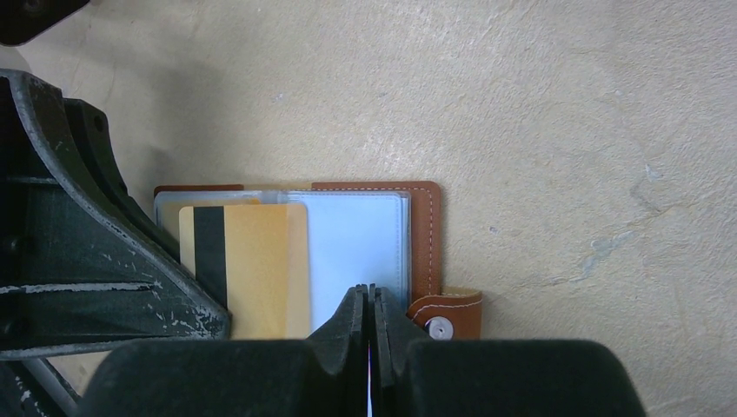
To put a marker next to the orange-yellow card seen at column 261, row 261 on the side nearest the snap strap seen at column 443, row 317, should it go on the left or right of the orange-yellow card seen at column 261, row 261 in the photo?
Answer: Right.
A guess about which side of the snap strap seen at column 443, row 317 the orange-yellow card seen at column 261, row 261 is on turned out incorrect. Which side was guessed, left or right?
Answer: Right.
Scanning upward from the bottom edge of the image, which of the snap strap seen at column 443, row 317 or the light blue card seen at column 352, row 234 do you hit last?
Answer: The light blue card.
